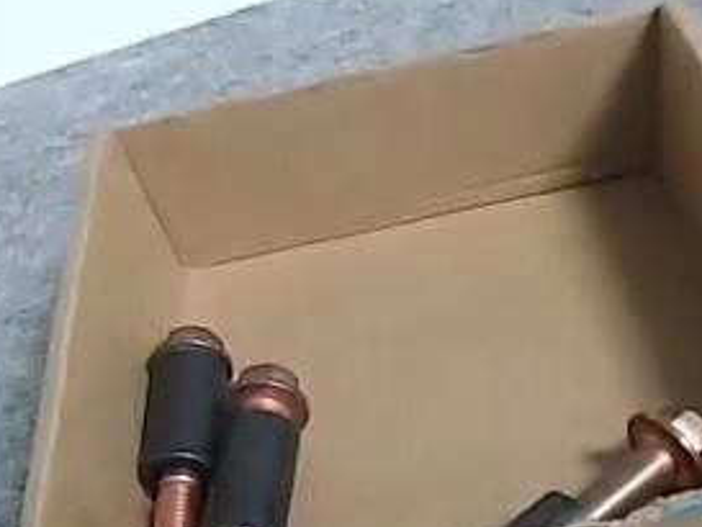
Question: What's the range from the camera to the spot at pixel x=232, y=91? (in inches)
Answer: 16.2 in.

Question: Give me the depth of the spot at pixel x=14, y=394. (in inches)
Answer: 12.1 in.

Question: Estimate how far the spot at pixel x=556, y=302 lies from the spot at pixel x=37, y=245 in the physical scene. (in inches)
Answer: 6.5 in.

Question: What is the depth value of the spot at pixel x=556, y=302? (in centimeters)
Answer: 29.0 cm.

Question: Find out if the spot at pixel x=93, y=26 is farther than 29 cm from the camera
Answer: Yes.

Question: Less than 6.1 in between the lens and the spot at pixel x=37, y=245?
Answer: No.

